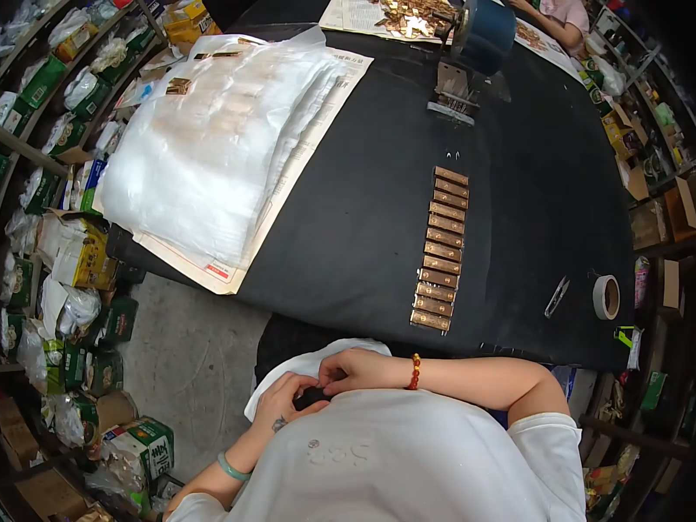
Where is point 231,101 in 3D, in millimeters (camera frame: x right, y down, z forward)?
(-162, -235, 310)

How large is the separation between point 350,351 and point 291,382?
86 millimetres

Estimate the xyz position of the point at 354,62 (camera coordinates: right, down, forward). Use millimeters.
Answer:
(24, -412, 442)

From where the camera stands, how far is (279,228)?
0.375 m

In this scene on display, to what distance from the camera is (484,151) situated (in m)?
0.422

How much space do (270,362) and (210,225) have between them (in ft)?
0.780

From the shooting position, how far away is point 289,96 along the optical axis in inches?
12.25

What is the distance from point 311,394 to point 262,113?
1.275 feet

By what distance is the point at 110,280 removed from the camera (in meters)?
0.798

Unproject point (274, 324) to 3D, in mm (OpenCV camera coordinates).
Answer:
(-138, 121, 485)

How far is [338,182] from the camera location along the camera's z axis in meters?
0.390

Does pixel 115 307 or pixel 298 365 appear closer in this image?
pixel 298 365

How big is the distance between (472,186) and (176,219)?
0.468m

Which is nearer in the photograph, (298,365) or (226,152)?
(226,152)

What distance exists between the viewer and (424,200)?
390 millimetres

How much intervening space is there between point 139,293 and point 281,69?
131.3cm

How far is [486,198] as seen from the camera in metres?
0.406

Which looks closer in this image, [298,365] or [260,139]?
[260,139]

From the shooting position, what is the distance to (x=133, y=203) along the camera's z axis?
1.047 feet

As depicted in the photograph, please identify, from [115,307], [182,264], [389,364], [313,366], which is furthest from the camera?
[115,307]

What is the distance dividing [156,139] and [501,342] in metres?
0.640

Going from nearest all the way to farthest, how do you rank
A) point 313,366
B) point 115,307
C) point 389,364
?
point 389,364 < point 313,366 < point 115,307

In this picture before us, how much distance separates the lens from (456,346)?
35.5cm
